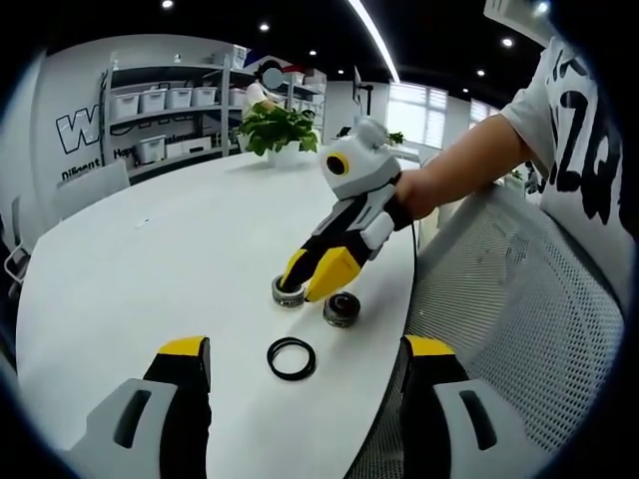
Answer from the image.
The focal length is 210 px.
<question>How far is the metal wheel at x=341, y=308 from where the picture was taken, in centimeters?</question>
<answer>22.4</answer>
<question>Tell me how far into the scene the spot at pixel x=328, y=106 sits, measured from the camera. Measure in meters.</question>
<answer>4.757</answer>
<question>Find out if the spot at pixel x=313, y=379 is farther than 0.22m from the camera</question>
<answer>No</answer>
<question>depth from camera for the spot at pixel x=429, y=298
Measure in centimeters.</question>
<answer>26.1</answer>
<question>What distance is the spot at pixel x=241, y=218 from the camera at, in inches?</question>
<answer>17.5</answer>
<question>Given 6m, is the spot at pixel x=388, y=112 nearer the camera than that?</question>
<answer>Yes</answer>
